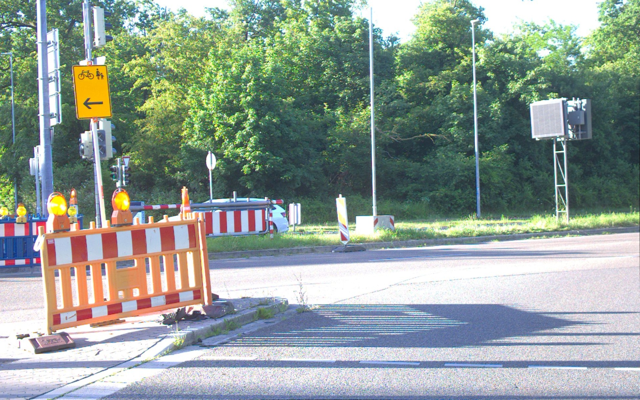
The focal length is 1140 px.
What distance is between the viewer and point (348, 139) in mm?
65362

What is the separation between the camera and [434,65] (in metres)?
68.4

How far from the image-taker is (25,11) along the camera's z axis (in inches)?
2819

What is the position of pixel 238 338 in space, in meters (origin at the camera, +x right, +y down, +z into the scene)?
(-0.78, 1.40, 11.32)

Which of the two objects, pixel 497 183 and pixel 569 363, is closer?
pixel 569 363

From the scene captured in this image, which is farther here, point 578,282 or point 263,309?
point 578,282

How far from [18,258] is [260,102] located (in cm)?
3340

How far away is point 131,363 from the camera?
9712 millimetres

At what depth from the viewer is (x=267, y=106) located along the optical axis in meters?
55.0

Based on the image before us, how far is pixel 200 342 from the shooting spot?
35.6 feet

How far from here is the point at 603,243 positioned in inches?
1117

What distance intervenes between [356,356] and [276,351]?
77cm

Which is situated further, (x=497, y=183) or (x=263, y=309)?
(x=497, y=183)

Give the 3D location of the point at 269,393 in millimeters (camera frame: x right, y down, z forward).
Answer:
(-354, 1438, 8356)

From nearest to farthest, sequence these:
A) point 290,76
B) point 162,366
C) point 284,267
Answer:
point 162,366
point 284,267
point 290,76

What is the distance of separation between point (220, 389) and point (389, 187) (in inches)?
2109

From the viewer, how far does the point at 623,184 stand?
217 feet

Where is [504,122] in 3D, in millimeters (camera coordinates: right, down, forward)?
(10209, -4011, 62434)

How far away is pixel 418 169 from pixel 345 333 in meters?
51.1

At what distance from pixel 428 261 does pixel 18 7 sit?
55.9 m

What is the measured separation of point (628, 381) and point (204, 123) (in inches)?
1947

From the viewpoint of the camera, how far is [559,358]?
33.2 feet

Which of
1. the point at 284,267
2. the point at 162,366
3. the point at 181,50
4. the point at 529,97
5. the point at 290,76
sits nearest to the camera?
the point at 162,366
